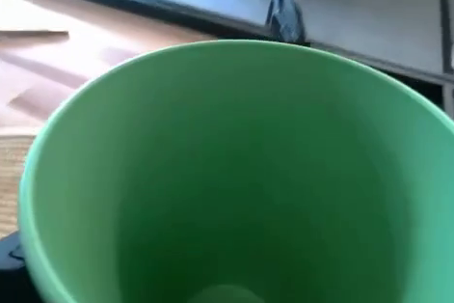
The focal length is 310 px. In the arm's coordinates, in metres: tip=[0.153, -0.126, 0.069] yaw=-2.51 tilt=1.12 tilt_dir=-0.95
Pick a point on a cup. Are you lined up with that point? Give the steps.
Cup: at (260, 178)
Spot straight below the gripper: (237, 205)
Gap right in the picture ≈ 0.007 m
Gap up in the picture ≈ 0.005 m
Picture right, in the arm's axes = (cos(yaw), sin(yaw)) = (cos(-2.51), sin(-2.51)) = (-0.807, -0.590)
Picture up, in the arm's axes = (-sin(yaw), cos(yaw)) = (0.590, -0.807)
Move = gap right × picture right + gap up × picture up = 0.007 × (-0.807, -0.590) + 0.005 × (0.590, -0.807) = (-0.003, -0.008) m
New position = tip + move = (0.153, -0.126) + (-0.003, -0.008) = (0.150, -0.134) m
Length of the move = √((-0.003)² + (-0.008)²) = 0.009 m
Lined up (within 0.02 m)? 0.009 < 0.02, so yes
